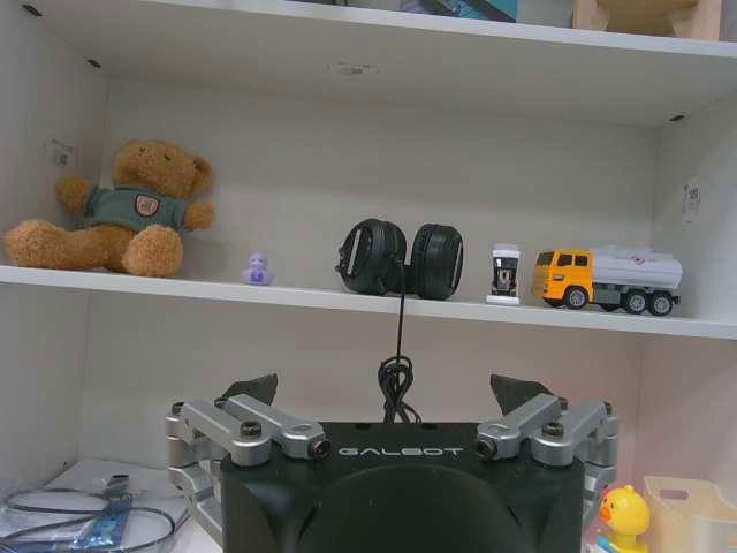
depth check: the spot at pixel (219,313) beyond the toy truck seen at (607,280)?
yes
depth check: the spot at pixel (66,182) beyond the spot at pixel (150,120)?
no
Tell me how far into the scene the spot at pixel (530,107) sits, measured from the camera. Round it.
roughly 0.74 m
How far off is the spot at pixel (218,273) from whoever took this picture? Round it.
roughly 0.76 m
depth of the spot at pixel (370,336)
Round it.
roughly 0.77 m
Let me check the distance from the spot at pixel (66,182) to the toy truck seen at (607,280). Round it.
roughly 0.79 m
